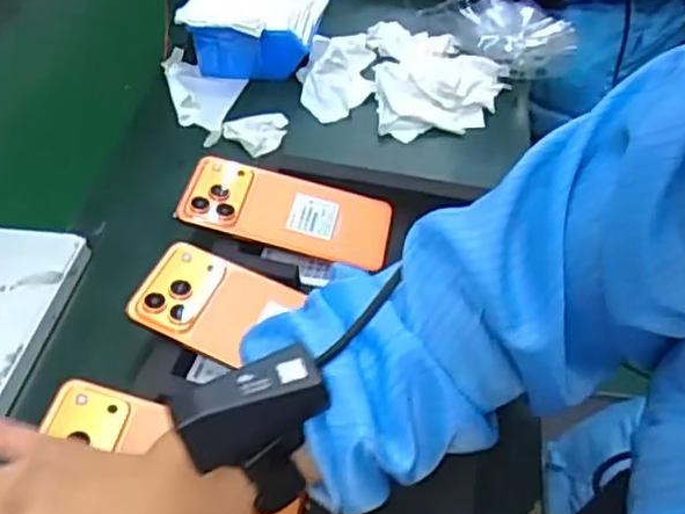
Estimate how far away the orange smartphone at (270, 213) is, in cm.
58.0
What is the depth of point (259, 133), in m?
0.701
